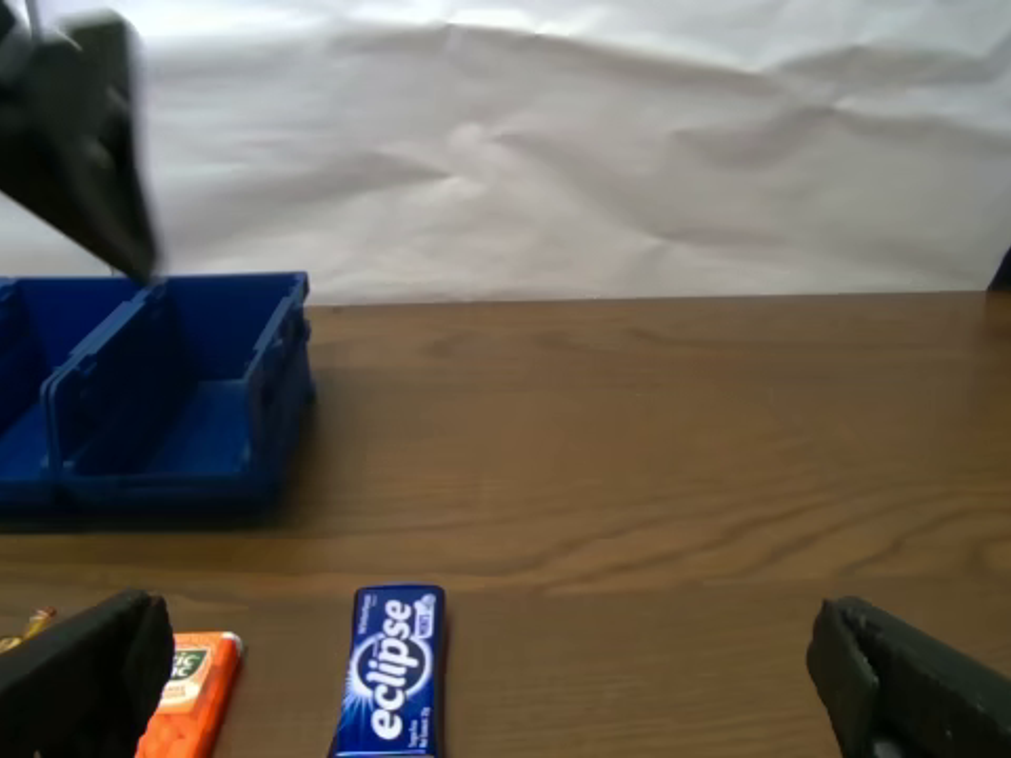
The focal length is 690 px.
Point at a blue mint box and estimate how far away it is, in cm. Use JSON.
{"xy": [390, 723], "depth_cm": 24.3}
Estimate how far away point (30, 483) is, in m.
0.34
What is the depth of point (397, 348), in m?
0.55
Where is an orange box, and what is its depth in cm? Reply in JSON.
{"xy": [209, 651], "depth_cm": 27.6}
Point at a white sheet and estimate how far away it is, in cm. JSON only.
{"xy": [432, 148], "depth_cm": 53.8}
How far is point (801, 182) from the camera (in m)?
0.58
